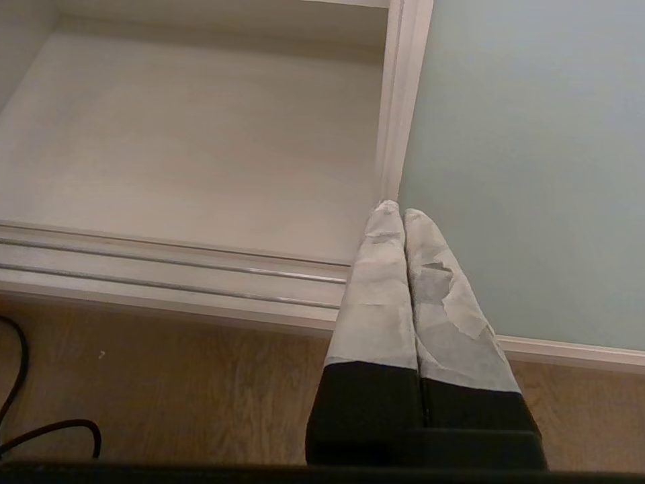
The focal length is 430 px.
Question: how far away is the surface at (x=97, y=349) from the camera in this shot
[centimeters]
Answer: Approximately 72.9 centimeters.

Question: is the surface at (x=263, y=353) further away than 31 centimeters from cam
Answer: Yes.

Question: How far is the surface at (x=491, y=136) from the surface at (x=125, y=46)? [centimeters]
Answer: Approximately 88.8 centimeters.

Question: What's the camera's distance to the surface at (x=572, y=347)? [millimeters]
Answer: Approximately 618 millimeters.

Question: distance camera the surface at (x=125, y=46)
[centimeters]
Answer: Approximately 90.9 centimeters.

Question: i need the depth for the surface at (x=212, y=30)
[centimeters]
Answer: Approximately 92.2 centimeters.

